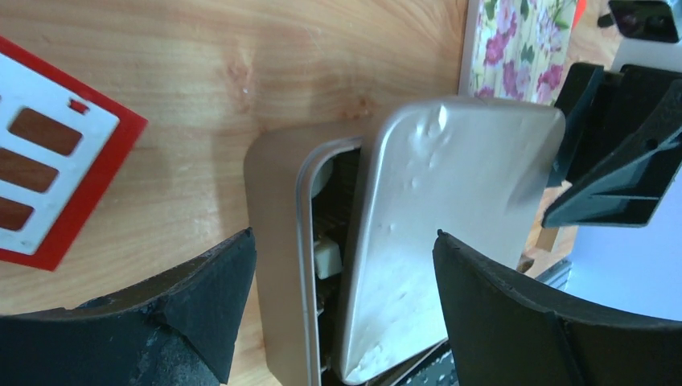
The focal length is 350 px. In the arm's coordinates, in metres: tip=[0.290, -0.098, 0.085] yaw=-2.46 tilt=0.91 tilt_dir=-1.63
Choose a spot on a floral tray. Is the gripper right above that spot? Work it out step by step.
Floral tray: at (517, 36)
Spot straight below the gripper: (317, 224)
Error right in the image ~ 0.294 m
Error up in the image ~ 0.123 m
Image right, in the arm's axes = (cos(yaw), sin(yaw)) = (cos(-2.46), sin(-2.46)) = (-0.777, -0.630)
Image up, in the arm's axes = (-sin(yaw), cos(yaw)) = (0.630, -0.777)
Move = error right * image right + error up * image up = 0.294 * (-0.777, -0.630) + 0.123 * (0.630, -0.777) = (-0.151, -0.281) m
Target = tip + move = (0.290, -0.098) + (-0.151, -0.281) = (0.139, -0.379) m
Length of the move = sqrt((-0.151)**2 + (-0.281)**2) = 0.319 m
Lined up (within 0.02 m)? 0.319 >= 0.02, so no
